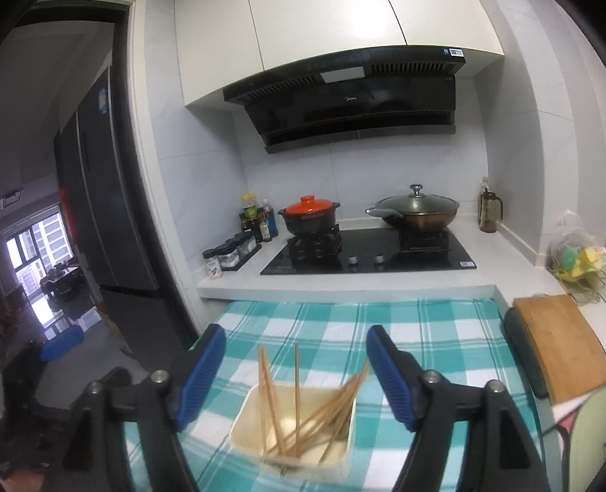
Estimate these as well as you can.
Does point [427, 197] sit beyond the 0.3 meters mark from the camera? Answer: yes
depth of point [115, 246] Answer: 0.894 meters
Point [119, 267] — depth? Answer: 0.945 meters
Going by depth from the camera, is point [309, 260] the nearer one relative to point [256, 179]? Answer: yes
what depth is point [304, 443] at Answer: 0.294 meters
I'd like the distance from the camera to point [256, 387]. Answer: 0.325 meters
So how far is point [115, 246] from point [304, 443]? Answer: 1.113 meters
